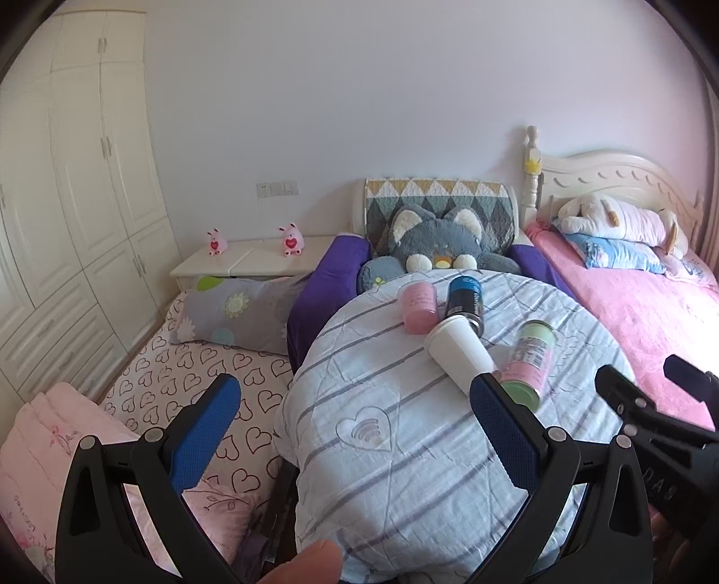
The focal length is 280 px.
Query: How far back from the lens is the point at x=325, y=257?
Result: Somewhere near 1047 millimetres.
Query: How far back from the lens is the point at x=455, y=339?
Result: Somewhere near 336 millimetres.
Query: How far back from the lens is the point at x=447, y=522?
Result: Somewhere near 192 millimetres.
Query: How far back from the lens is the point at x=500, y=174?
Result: Somewhere near 1123 millimetres.
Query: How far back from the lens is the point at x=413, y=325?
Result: Somewhere near 427 millimetres.
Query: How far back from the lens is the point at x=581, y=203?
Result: Somewhere near 944 millimetres.
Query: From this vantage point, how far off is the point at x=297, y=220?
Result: About 1496 millimetres from the camera.
